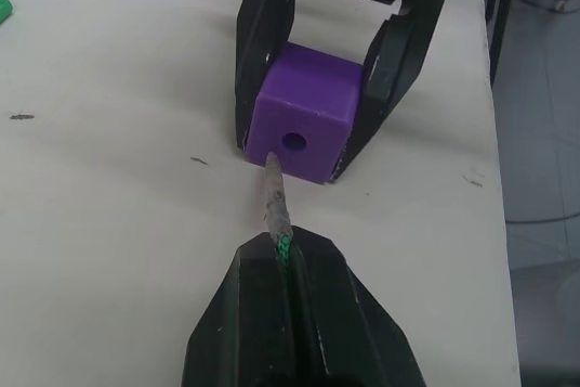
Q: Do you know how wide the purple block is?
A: 2.9 cm
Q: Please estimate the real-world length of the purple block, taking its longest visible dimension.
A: 4.1 cm
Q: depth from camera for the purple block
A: 12.3 cm
